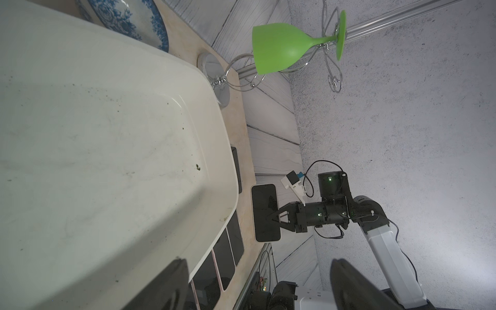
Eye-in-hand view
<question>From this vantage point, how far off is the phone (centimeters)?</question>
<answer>46.5 cm, roughly.</answer>
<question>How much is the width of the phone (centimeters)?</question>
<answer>Maybe 6.4 cm.</answer>
